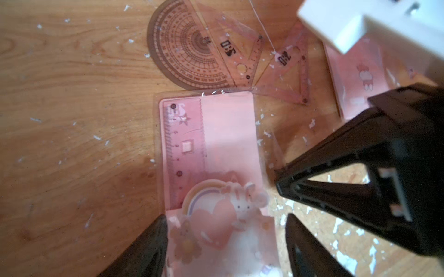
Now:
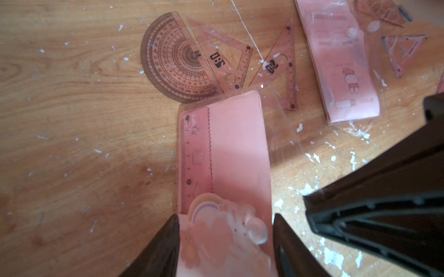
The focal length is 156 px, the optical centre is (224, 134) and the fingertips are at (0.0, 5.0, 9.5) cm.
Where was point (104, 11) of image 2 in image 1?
out of view
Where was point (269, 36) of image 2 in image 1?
[281, 27]
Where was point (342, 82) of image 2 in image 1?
[356, 78]
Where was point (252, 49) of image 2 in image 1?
[264, 39]
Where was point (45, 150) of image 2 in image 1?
[38, 134]
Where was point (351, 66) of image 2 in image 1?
[365, 62]
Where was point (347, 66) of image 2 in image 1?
[362, 62]
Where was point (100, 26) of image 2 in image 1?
[104, 5]
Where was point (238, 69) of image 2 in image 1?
[249, 58]
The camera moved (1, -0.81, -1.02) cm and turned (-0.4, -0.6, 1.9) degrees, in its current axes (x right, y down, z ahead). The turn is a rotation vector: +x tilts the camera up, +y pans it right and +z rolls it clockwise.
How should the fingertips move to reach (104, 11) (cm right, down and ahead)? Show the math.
Same point in image 1: out of view, so can't triangulate
Estimated depth ~ 14.9 cm
Right of the camera ~ -11.5 cm
Down from the camera ~ -11.1 cm
Offset = (right, down, depth) - fingertips = (-11.5, -11.1, 14.9) - (0.0, 5.0, 9.5) = (-11.5, -16.1, 5.4) cm
Between the fingers? no
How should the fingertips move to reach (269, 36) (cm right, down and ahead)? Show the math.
Same point in image 1: (281, 27)
Lens distortion: small
With the camera's turn undone = (281, 27) rotated by (0.4, 0.6, -1.9) degrees = (280, 23)
Shift in y = 23 - 36 = -13 px
Pixels from centre = 23 - 134 = -111 px
Depth = (focal length * move down - pixels from centre * move ahead) / shift = (156 * (-0.81) - (-111) * (-1.02)) / (-13) = (-126.36 - 113.22) / (-13) = -239.58 / (-13) = 18.4 cm
Right of the camera ~ 5.4 cm
Down from the camera ~ -10.8 cm
Offset = (right, down, depth) - fingertips = (5.4, -10.8, 18.4) - (0.0, 5.0, 9.5) = (5.4, -15.8, 8.9) cm
Between the fingers? no
